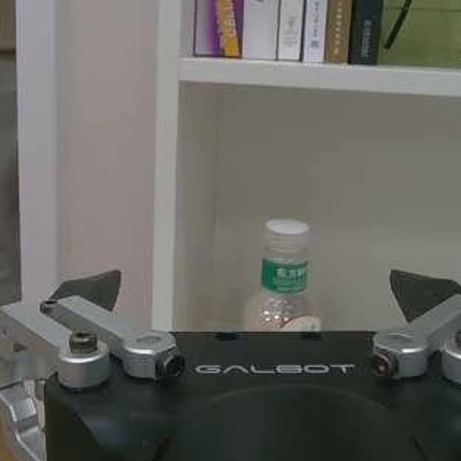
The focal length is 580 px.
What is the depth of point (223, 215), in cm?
72.7
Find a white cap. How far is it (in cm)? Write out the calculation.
Location: (288, 235)
Endpoints: (266, 235), (309, 235)
Apparent size = 309 - 266 = 43 px
Physical size ≈ 3.7 cm
Depth = focal length * physical size / apparent size = 580 * 3.7 / 43 = 49.9 cm
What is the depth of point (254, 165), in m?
0.711
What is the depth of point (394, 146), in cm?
68.6
